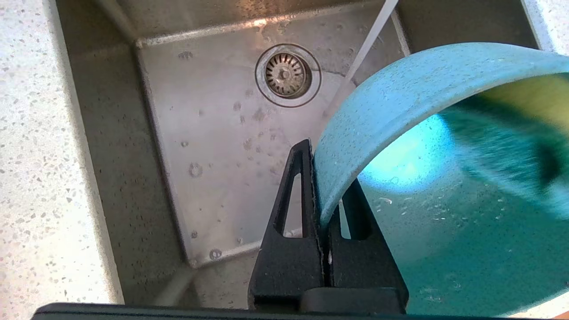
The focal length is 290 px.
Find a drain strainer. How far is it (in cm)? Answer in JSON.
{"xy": [287, 69], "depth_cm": 52.0}
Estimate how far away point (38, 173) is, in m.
0.244
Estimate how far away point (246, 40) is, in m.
0.516
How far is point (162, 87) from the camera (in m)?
0.483
